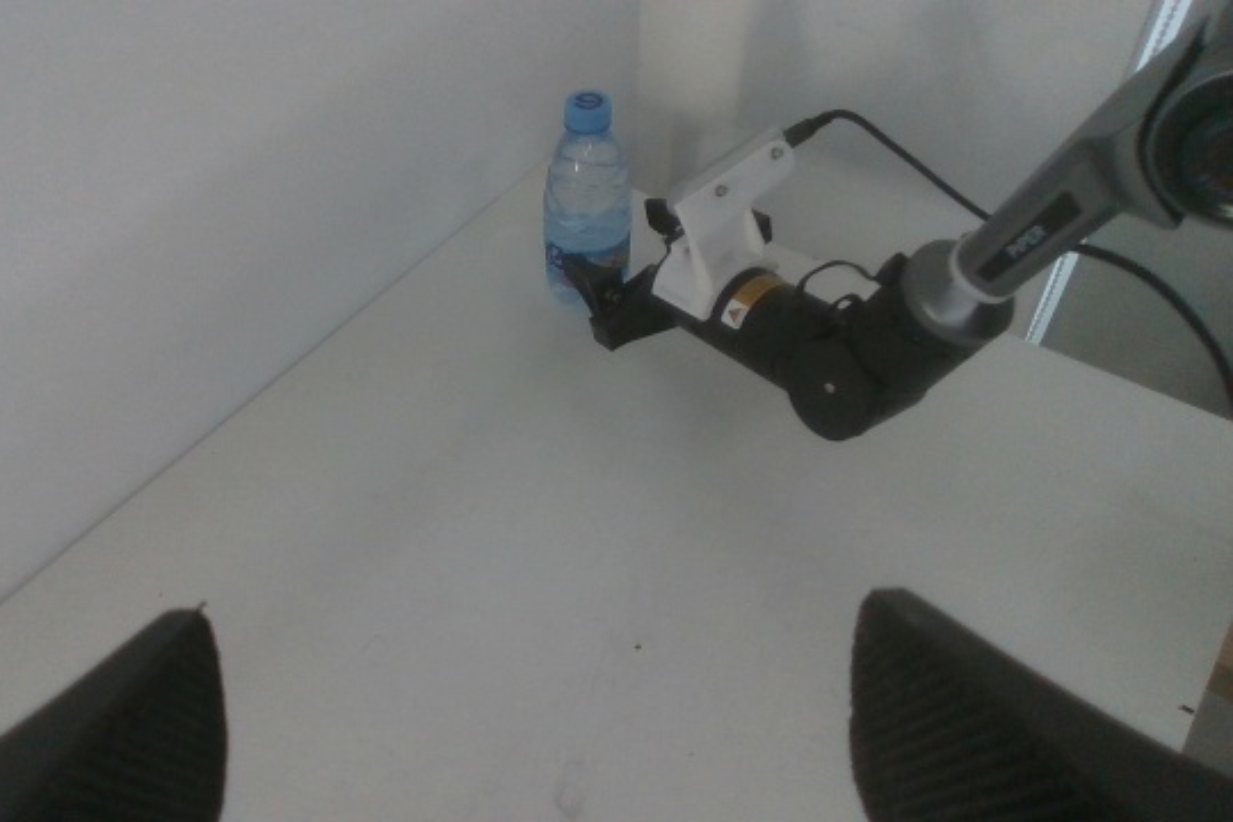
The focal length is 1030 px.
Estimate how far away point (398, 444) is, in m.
0.744
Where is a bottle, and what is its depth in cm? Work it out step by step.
Pixel: (585, 195)
Opposite edges: (544, 198), (631, 198)
Span in the image = 631 - 544 = 87 px
True span ≈ 6.3 cm
Depth = focal length * true span / span in the image = 1030 * 6.3 / 87 = 74.6 cm
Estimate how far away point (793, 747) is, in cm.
56.3
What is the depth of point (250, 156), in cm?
67.8
